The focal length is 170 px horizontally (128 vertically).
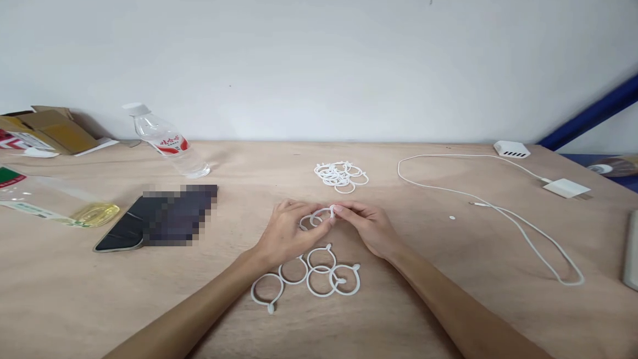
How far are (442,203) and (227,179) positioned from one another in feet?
1.597

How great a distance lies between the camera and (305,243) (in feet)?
0.753

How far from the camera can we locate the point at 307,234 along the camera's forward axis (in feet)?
0.772

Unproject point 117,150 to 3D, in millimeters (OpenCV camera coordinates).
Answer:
(-679, -126, 515)

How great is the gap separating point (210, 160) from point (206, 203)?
201 millimetres

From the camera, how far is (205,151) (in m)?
0.514

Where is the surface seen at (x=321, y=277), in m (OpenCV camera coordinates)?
(0.002, 0.188, 0.257)

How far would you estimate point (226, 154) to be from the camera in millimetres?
513

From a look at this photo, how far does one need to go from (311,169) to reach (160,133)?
35.0 cm

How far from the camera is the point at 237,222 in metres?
0.322

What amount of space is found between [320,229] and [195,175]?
1.300 ft

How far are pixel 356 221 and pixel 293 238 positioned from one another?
0.095m

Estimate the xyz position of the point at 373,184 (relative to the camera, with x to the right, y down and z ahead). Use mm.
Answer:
(125, 16, 414)

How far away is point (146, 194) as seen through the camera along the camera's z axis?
324 mm

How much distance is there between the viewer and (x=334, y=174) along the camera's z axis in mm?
414

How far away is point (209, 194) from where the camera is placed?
0.377 meters

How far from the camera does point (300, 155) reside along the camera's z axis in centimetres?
50.4
